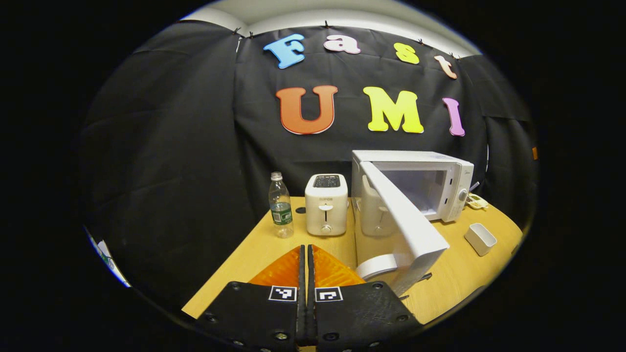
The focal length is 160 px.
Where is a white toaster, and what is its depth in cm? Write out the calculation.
Location: (326, 187)
Endpoints: (305, 205), (348, 203)
Span in the image = √((348 − 305)² + (205 − 203)²) = 43 px
Actual span ≈ 11.4 cm
Depth = focal length × actual span / span in the image = 160 × 11.4 / 43 = 42.4 cm
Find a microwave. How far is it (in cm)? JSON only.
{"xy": [396, 201], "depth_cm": 14.9}
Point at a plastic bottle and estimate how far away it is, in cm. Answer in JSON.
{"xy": [279, 193], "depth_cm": 39.7}
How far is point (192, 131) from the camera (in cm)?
50.0
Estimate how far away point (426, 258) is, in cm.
7.0
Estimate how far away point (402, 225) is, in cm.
10.5
